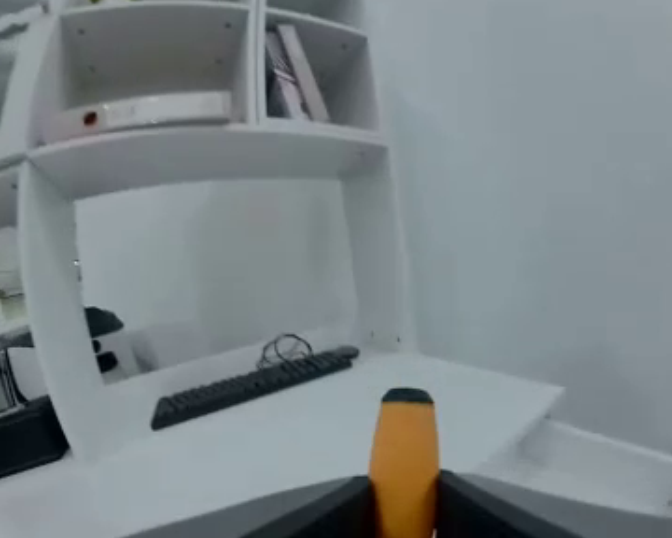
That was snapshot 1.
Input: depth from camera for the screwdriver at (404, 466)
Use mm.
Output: 78 millimeters.
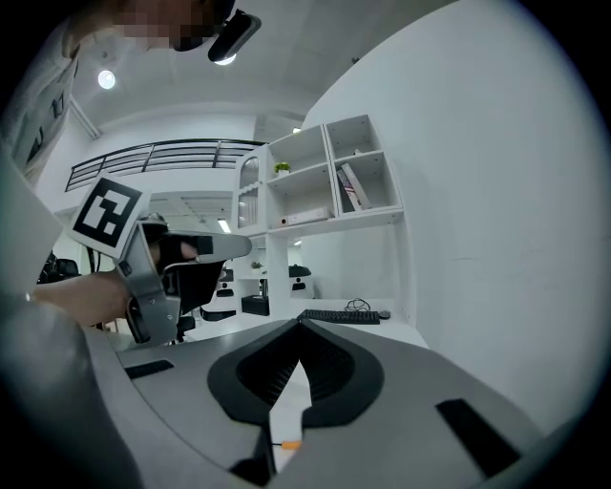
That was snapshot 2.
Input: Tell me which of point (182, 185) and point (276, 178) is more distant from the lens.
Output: The more distant is point (182, 185).
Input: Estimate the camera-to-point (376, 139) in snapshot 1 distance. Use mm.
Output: Point (376, 139) in snapshot 1 sits about 592 millimeters away.
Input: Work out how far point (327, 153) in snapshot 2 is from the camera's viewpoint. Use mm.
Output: I'd estimate 633 millimeters.
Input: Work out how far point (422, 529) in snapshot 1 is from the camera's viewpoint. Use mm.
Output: Its depth is about 66 millimeters.
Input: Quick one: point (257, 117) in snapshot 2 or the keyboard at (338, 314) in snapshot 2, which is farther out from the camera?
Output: Looks like point (257, 117) in snapshot 2.
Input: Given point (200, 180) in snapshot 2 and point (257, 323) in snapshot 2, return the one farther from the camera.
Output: Point (200, 180) in snapshot 2, I'd say.
